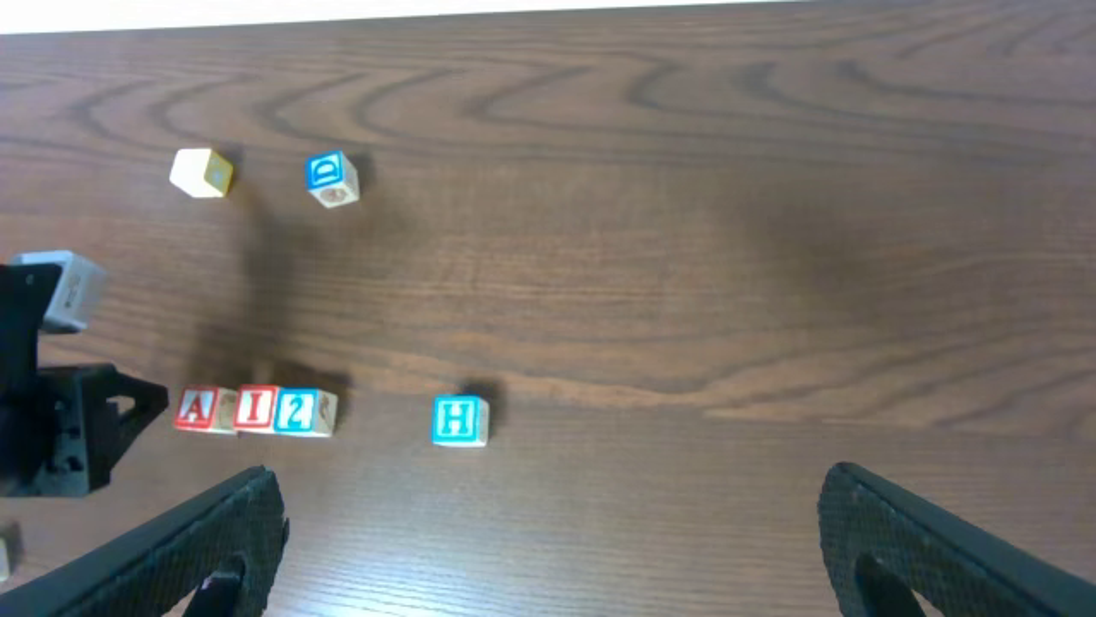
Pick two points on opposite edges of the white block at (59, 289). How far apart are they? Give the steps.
Real span ≈ 4.4 cm
Edges: (59, 251), (59, 331)
Span in pixels = 331 - 251 = 80 px
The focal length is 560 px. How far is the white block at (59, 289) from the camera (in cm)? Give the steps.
Depth = focal length · real span / span in pixels = 560 · 4.4 / 80 = 30.8 cm
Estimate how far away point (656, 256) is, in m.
0.41
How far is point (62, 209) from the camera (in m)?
0.49
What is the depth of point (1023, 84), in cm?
41.4
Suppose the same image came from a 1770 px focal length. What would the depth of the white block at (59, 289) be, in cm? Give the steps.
Depth = focal length · real span / span in pixels = 1770 · 4.4 / 80 = 97.4 cm
